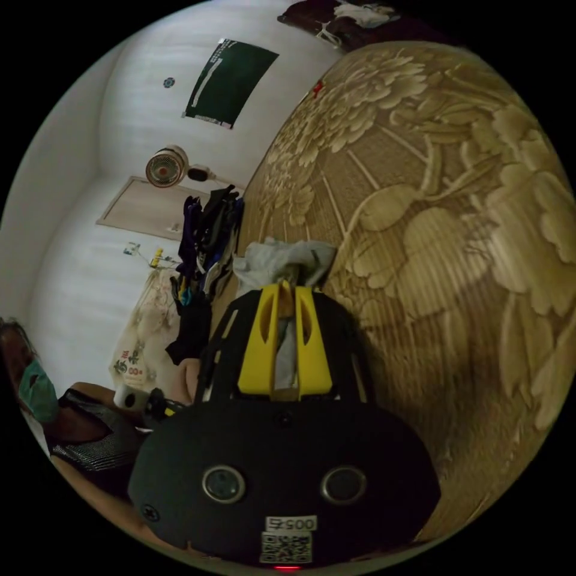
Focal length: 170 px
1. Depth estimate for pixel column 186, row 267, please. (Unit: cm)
approx. 71.0 centimeters
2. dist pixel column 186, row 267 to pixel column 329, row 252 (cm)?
approx. 74.5 centimeters
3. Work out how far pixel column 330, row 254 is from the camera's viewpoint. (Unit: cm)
approx. 19.4 centimeters
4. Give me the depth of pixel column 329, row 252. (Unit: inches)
approx. 7.6 inches
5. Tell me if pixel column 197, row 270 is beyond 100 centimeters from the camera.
nope
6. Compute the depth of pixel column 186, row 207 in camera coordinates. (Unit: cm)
approx. 64.6 centimeters
